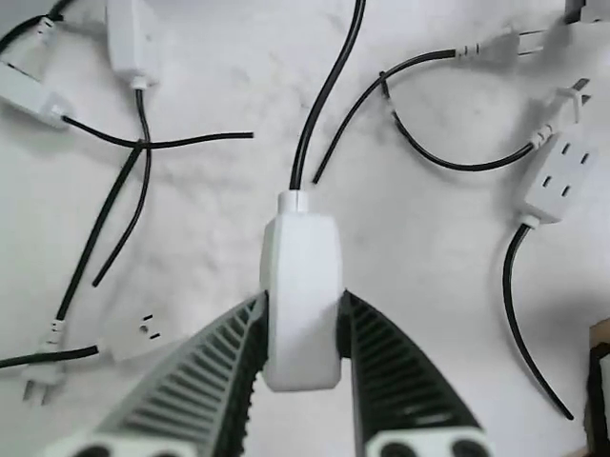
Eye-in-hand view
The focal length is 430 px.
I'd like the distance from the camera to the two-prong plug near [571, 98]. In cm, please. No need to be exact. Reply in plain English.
I'd say 28 centimeters.
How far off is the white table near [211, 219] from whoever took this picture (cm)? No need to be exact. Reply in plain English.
Looks like 30 centimeters.
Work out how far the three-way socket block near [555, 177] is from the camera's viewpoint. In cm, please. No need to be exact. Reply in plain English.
The camera is 27 centimeters from the three-way socket block near [555, 177].
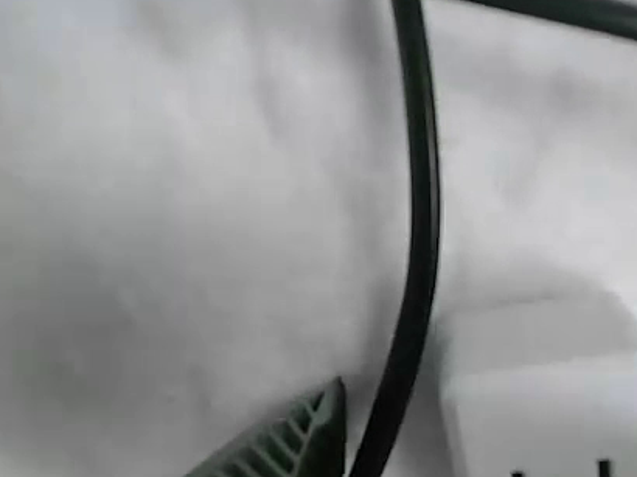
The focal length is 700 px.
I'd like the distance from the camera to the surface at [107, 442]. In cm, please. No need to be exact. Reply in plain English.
I'd say 13 centimeters.
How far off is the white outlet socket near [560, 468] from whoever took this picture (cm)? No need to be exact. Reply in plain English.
Looks like 9 centimeters.
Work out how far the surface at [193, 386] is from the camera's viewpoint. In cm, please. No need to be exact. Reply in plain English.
The camera is 12 centimeters from the surface at [193, 386].
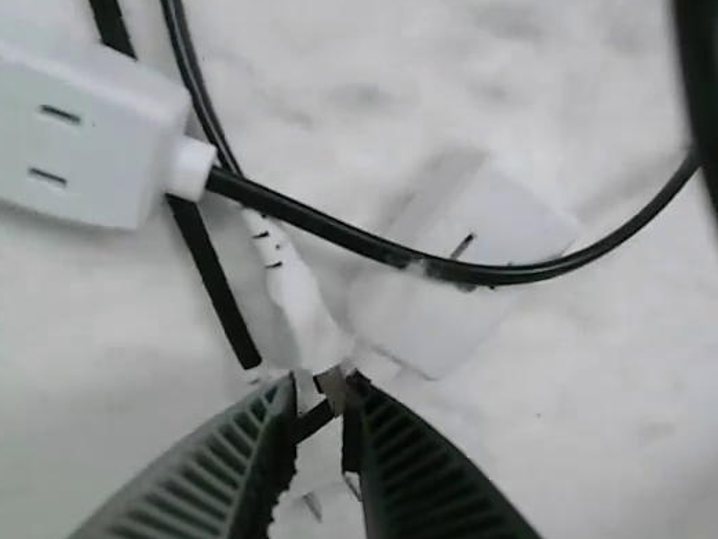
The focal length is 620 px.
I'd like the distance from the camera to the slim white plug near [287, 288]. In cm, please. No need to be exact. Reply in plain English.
I'd say 14 centimeters.
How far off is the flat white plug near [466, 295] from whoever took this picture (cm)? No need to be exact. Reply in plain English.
Looks like 15 centimeters.
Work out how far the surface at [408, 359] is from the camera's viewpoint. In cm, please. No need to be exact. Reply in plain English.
The camera is 15 centimeters from the surface at [408, 359].
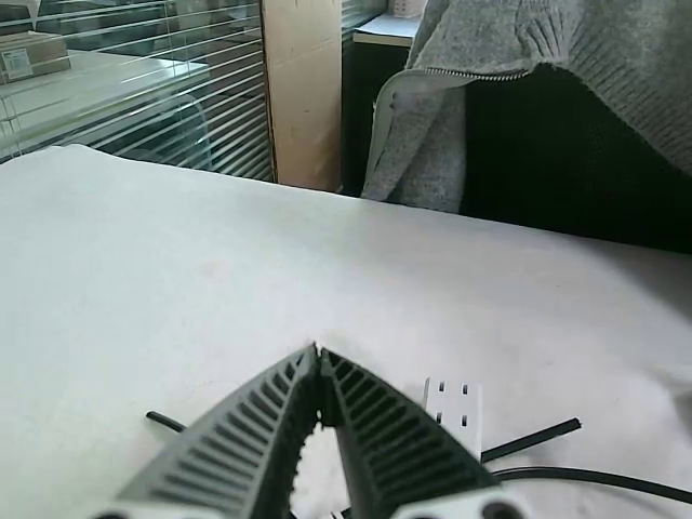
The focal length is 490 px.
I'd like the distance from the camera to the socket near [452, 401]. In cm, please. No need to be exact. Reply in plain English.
I'd say 26 centimeters.
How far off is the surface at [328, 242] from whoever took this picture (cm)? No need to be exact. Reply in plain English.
Looks like 42 centimeters.
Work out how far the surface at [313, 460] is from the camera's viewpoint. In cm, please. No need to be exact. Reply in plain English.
The camera is 24 centimeters from the surface at [313, 460].
